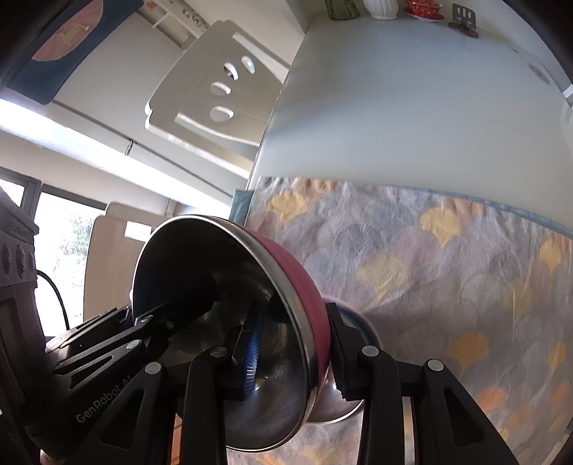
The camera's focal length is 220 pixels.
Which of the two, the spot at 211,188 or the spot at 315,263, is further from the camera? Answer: the spot at 211,188
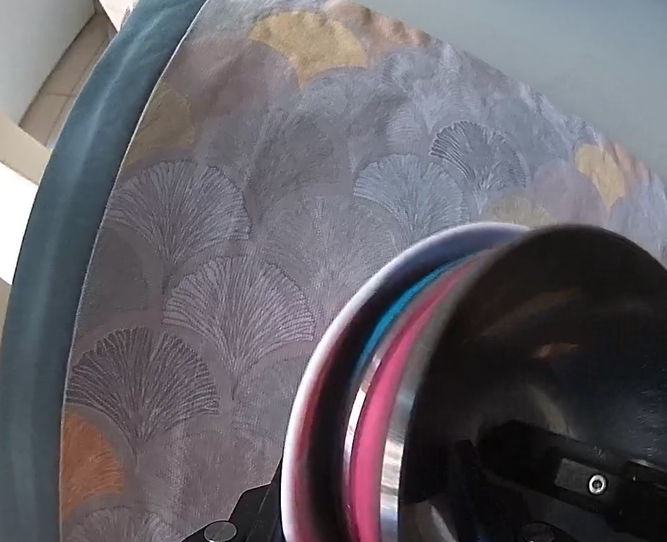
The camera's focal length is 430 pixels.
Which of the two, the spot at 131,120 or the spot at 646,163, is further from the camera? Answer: the spot at 646,163
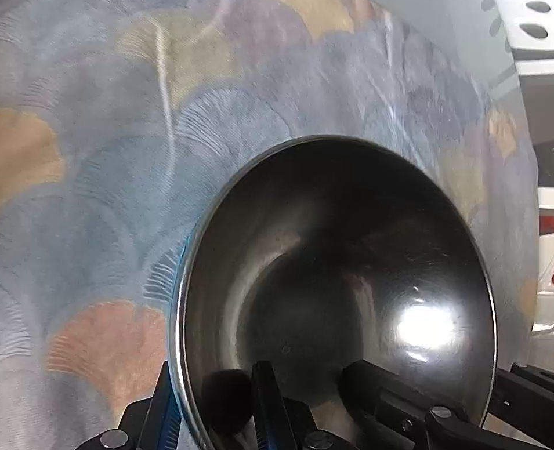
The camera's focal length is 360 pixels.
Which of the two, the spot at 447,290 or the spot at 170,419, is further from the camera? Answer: the spot at 447,290
